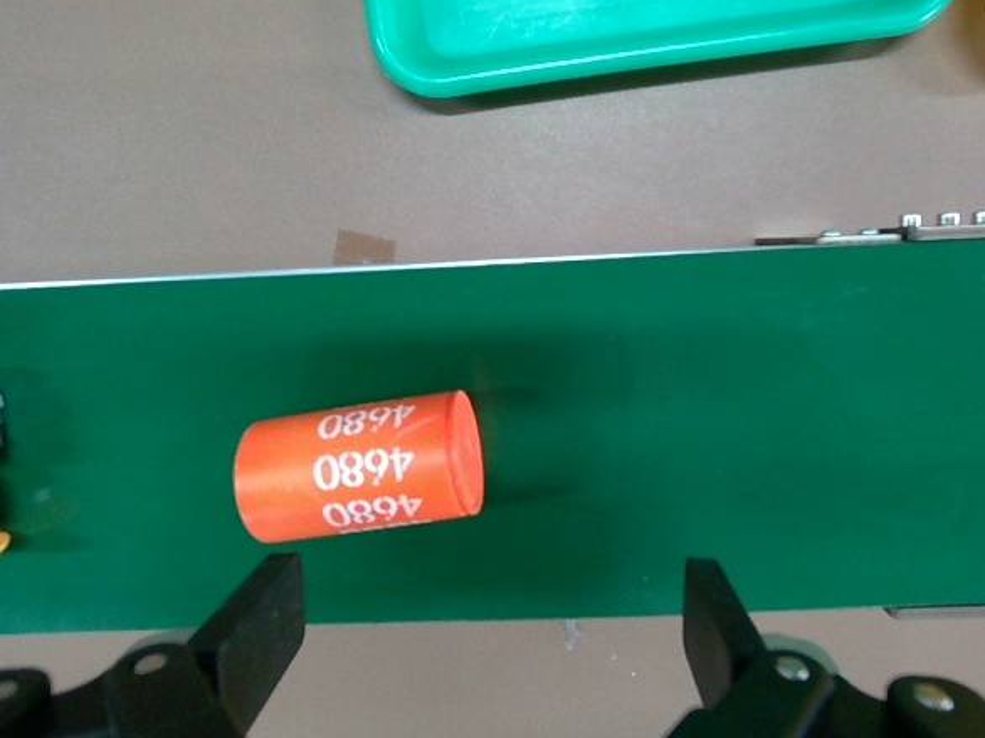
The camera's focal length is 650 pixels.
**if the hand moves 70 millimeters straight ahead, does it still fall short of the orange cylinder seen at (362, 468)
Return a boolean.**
false

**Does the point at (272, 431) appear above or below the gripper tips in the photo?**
In the photo, the point at (272, 431) is above the gripper tips.

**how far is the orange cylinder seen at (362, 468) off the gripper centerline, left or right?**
For the orange cylinder seen at (362, 468): 0.043 meters left.

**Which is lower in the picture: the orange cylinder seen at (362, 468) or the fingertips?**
In the picture, the fingertips appear lower than the orange cylinder seen at (362, 468).

